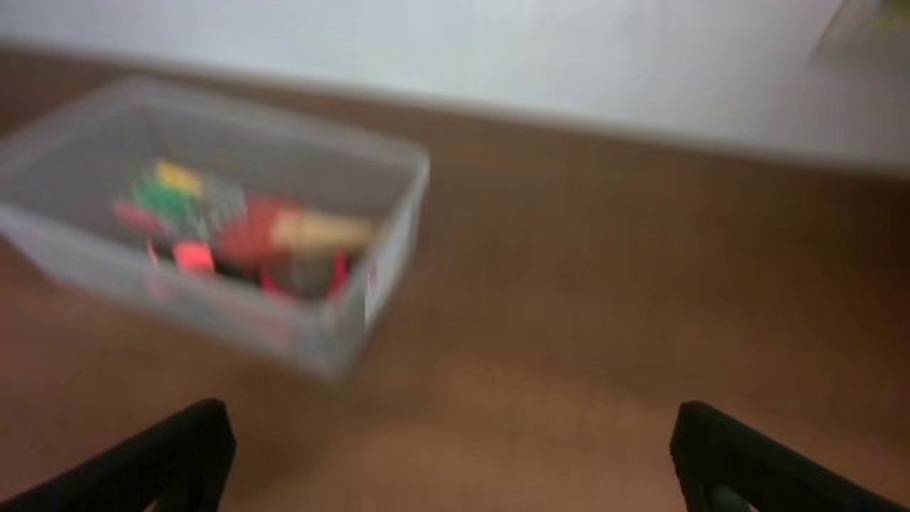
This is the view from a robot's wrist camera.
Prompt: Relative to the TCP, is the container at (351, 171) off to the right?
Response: no

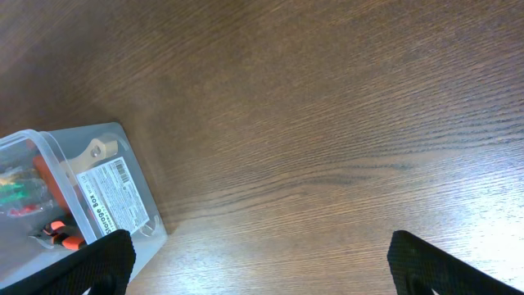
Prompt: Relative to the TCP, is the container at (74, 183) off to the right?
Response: no

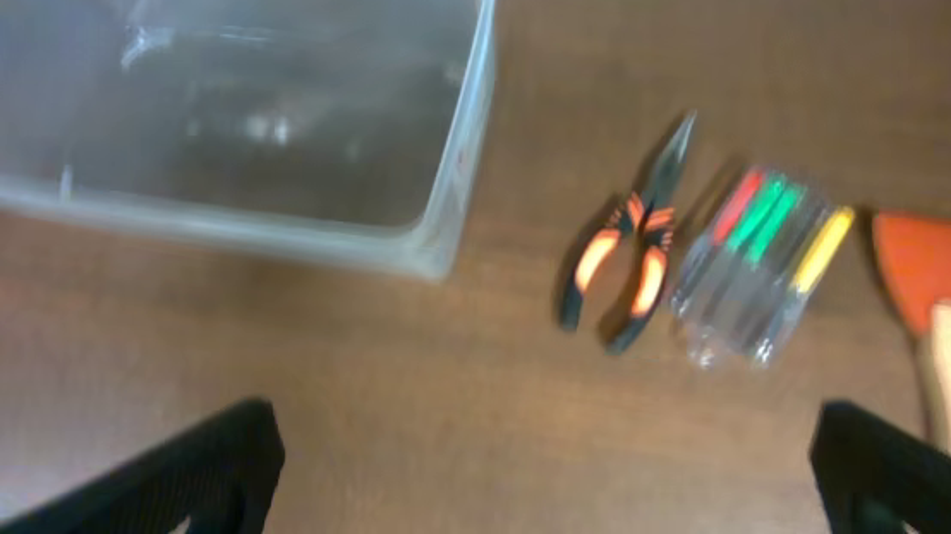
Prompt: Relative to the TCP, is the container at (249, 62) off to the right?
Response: no

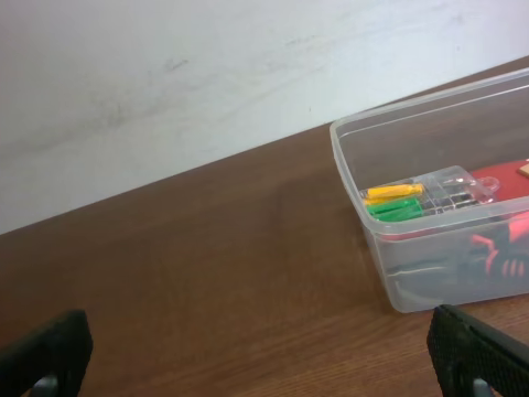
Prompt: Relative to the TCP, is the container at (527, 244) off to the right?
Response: yes

